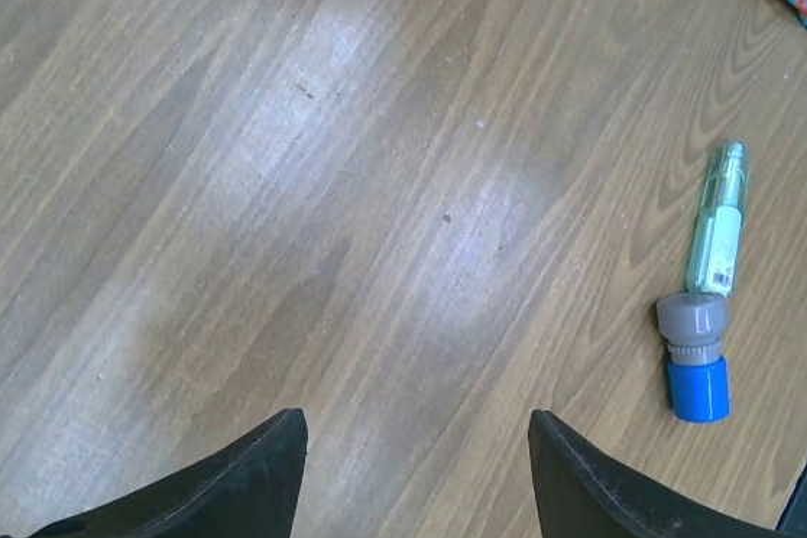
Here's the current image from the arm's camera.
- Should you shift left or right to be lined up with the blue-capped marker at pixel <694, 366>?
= right
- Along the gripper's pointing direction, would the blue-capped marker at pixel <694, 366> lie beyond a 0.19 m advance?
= no
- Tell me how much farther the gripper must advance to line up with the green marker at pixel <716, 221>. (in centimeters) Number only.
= 16.1
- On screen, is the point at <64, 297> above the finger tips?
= yes
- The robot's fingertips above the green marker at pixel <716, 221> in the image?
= no
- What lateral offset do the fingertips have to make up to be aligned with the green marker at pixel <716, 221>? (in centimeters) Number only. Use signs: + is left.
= -15.2
